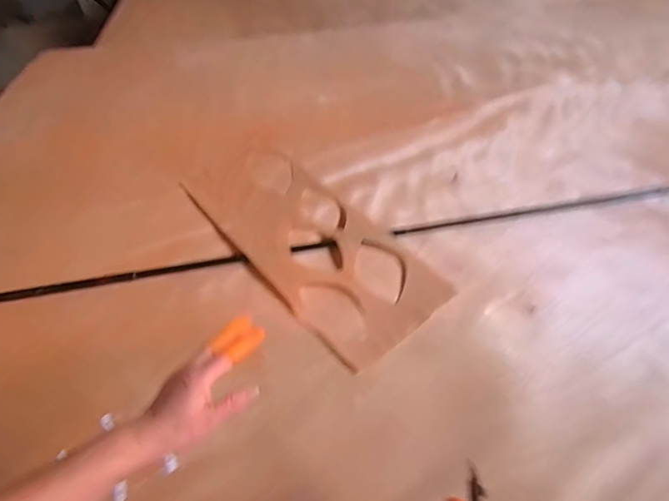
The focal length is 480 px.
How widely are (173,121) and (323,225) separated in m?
0.51

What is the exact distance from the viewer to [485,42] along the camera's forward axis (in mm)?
1410

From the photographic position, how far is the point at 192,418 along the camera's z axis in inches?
17.69

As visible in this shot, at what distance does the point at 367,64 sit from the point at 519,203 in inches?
27.59

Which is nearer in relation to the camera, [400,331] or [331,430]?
[331,430]

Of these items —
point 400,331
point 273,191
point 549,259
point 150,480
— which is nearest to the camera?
point 150,480

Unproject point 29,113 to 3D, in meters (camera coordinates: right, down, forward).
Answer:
(-0.957, -0.430, 1.481)

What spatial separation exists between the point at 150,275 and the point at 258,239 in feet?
0.71

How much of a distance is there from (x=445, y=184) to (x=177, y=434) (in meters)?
0.77

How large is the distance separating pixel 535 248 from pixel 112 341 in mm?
771

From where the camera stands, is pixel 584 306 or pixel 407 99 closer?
pixel 584 306

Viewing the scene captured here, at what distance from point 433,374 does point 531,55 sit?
101.2 centimetres

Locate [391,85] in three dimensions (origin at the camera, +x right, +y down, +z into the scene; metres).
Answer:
(0.155, -0.457, 1.344)

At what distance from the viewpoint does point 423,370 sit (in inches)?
29.91

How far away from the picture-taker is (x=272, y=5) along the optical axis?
77.15 inches

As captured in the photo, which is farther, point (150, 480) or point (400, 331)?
point (400, 331)

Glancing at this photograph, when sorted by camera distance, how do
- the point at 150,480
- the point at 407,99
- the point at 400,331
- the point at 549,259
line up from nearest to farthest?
1. the point at 150,480
2. the point at 400,331
3. the point at 549,259
4. the point at 407,99

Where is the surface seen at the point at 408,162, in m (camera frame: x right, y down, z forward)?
(0.164, -0.196, 1.087)

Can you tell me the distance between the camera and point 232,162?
1115mm

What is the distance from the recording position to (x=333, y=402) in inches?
28.95

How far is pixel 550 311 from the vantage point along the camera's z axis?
0.82 meters

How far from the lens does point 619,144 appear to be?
3.569ft

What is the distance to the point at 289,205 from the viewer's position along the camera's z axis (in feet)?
3.31
